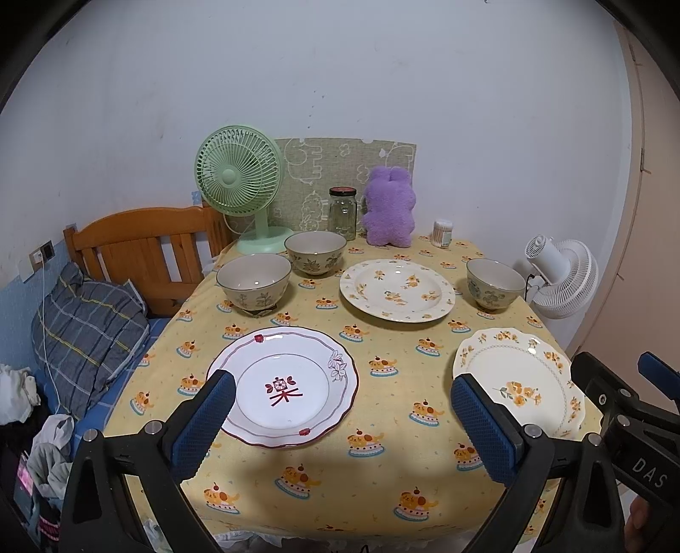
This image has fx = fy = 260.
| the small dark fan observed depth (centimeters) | Can't see any small dark fan. |
| red-rimmed plate in view | Yes. |
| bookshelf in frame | No. |
| width (the purple plush) (centimeters) | 14 |
| green fan pixel | [239, 187] |
